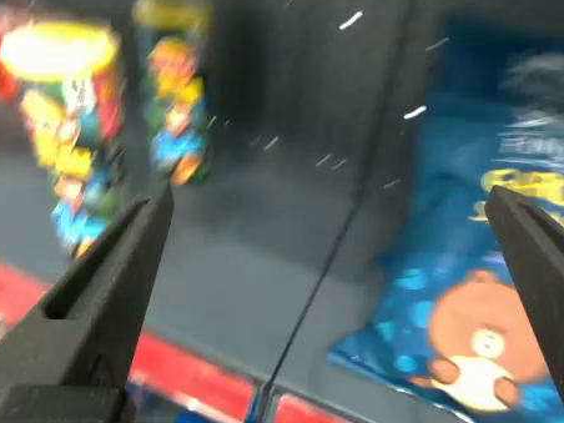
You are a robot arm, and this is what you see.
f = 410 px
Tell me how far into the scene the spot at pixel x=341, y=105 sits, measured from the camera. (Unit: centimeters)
48.3 centimeters.
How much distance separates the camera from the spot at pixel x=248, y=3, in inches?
18.1 inches.
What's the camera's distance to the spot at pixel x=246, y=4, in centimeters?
46.2 centimeters.
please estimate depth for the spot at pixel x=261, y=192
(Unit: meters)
0.524 meters.
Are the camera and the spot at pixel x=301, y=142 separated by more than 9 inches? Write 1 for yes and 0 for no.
1
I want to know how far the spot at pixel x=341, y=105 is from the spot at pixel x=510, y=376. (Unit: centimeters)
33.0 centimeters.
